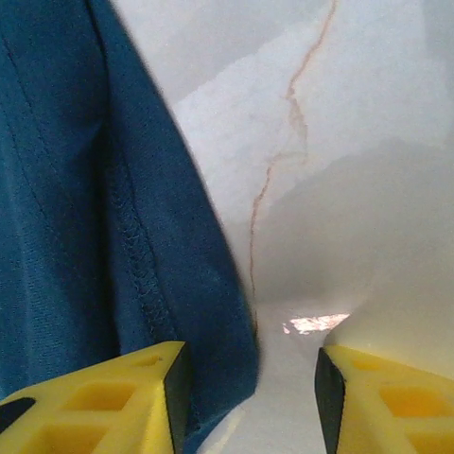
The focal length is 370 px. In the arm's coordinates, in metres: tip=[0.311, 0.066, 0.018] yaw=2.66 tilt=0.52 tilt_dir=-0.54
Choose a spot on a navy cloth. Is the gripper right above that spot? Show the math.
Navy cloth: at (91, 257)
Where the gripper would land: (257, 356)
Offset right in the picture ≈ -0.044 m
Offset up in the picture ≈ 0.022 m
Picture right, in the arm's axes = (cos(yaw), sin(yaw)) = (cos(2.66), sin(2.66)) = (-0.886, 0.463)
Picture up, in the arm's axes = (-sin(yaw), cos(yaw)) = (-0.463, -0.886)
Move = offset right · picture right + offset up · picture up = -0.044 · (-0.886, 0.463) + 0.022 · (-0.463, -0.886) = (0.029, -0.040) m
New position = tip + move = (0.311, 0.066) + (0.029, -0.040) = (0.340, 0.026) m
Length of the move = √(0.029² + (-0.040)²) = 0.049 m
Lined up (within 0.02 m)? 0.049 ≥ 0.02, so no
